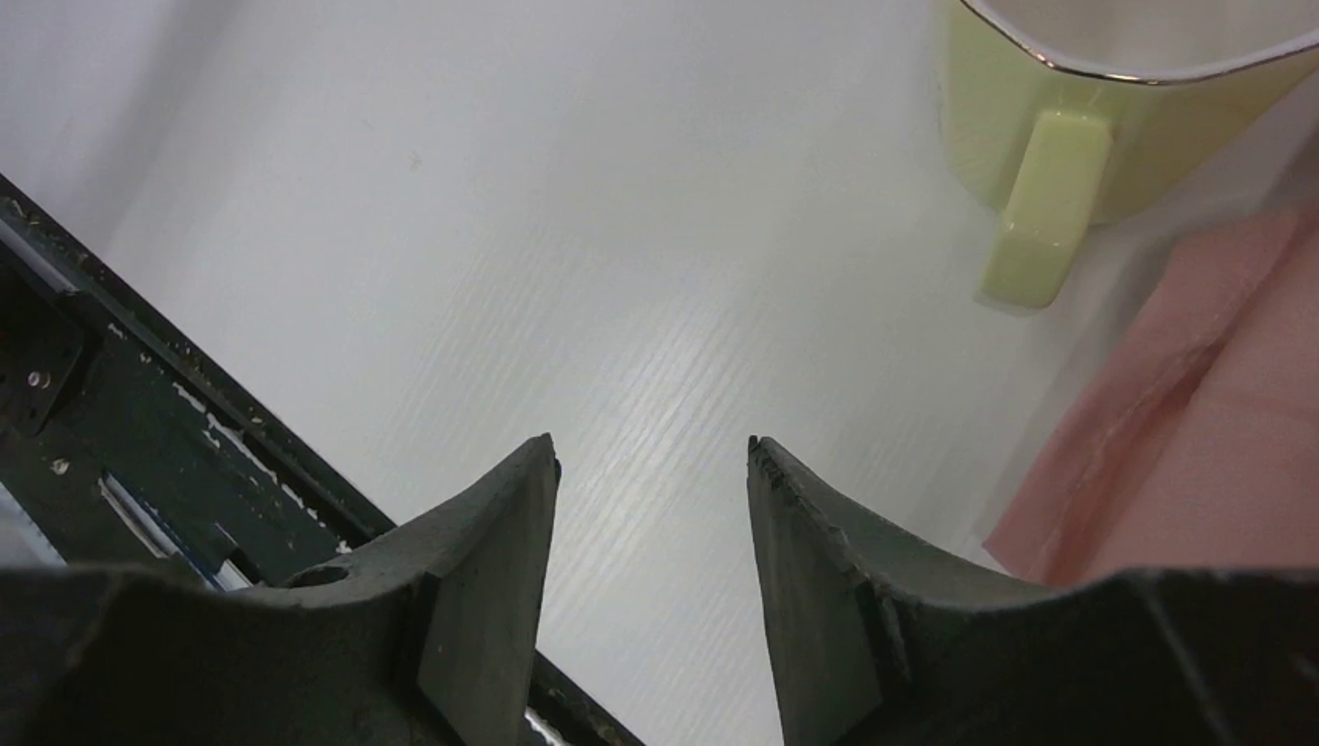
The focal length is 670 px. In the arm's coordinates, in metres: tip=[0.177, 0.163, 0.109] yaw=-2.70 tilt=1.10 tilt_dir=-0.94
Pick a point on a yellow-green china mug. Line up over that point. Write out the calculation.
Yellow-green china mug: at (1102, 89)
Spot straight below the gripper: (748, 468)
Error right in the picture ≈ 0.092 m
Error up in the picture ≈ 0.064 m
Picture right, in the arm's axes = (cos(yaw), sin(yaw)) = (cos(-2.70), sin(-2.70)) = (-0.904, -0.427)
Picture up, in the arm's axes = (-sin(yaw), cos(yaw)) = (0.427, -0.904)
Move = error right × picture right + error up × picture up = 0.092 × (-0.904, -0.427) + 0.064 × (0.427, -0.904) = (-0.056, -0.097) m
New position = tip + move = (0.177, 0.163) + (-0.056, -0.097) = (0.121, 0.066) m
Length of the move = √((-0.056)² + (-0.097)²) = 0.112 m
Lined up before the move (within 0.02 m)? 0.112 ≥ 0.02, so no
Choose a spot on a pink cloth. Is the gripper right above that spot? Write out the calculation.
Pink cloth: at (1175, 473)
Spot straight below the gripper: (748, 468)
Error right in the picture ≈ 0.118 m
Error up in the picture ≈ -0.005 m
Picture right, in the arm's axes = (cos(yaw), sin(yaw)) = (cos(-2.70), sin(-2.70)) = (-0.904, -0.427)
Picture up, in the arm's axes = (-sin(yaw), cos(yaw)) = (0.427, -0.904)
Move = error right × picture right + error up × picture up = 0.118 × (-0.904, -0.427) + (-0.005) × (0.427, -0.904) = (-0.109, -0.046) m
New position = tip + move = (0.177, 0.163) + (-0.109, -0.046) = (0.068, 0.117) m
Length of the move = √((-0.109)² + (-0.046)²) = 0.118 m
Lined up (within 0.02 m)? 0.118 ≥ 0.02, so no
